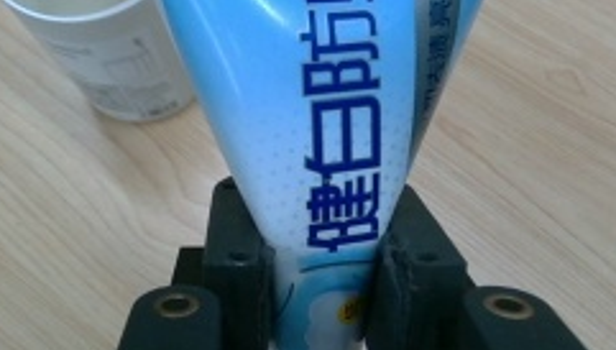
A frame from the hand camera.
The spot at x=571, y=37 from the toothpaste tube near x=320, y=106, distance? About 271 millimeters.
what depth is the toothpaste tube near x=320, y=106 at About 71 millimeters.
The spot at x=612, y=266 closer than 200 millimeters to the lens? No.
Quick one: depth of the spot at x=515, y=187? About 271 millimeters.
Could you estimate how far the spot at x=6, y=1 is from the camera? About 181 millimeters.
the spot at x=571, y=37 further from lens than the spot at x=172, y=57 Yes.
